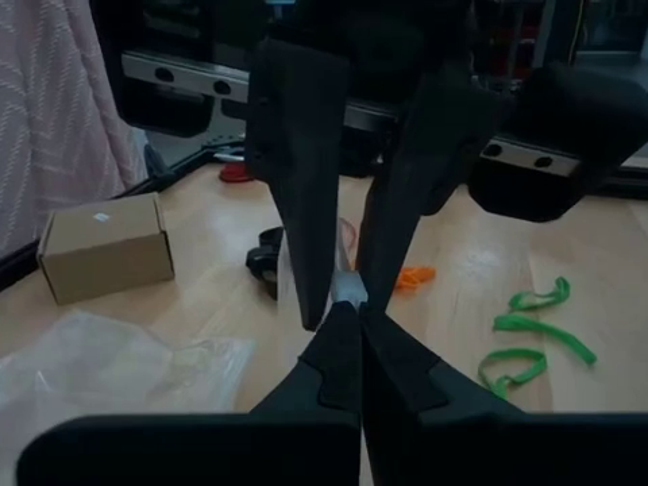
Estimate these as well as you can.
Q1. For this photo, is pixel (15, 331) or pixel (14, 421) closer to the camera?
A1. Pixel (14, 421)

Q2. For this photo, is pixel (274, 103) or pixel (556, 255) closer to the camera?
A2. Pixel (274, 103)

Q3. For this photo, is pixel (308, 231) or pixel (29, 270) closer to the camera?
A3. Pixel (308, 231)

Q4. What's the z-distance of pixel (608, 362) from the camera, in cm?
A4. About 31.0 cm

Q5. Let me check the distance from pixel (308, 231) to pixel (608, 362). Give it in cm.
A5. About 29.1 cm

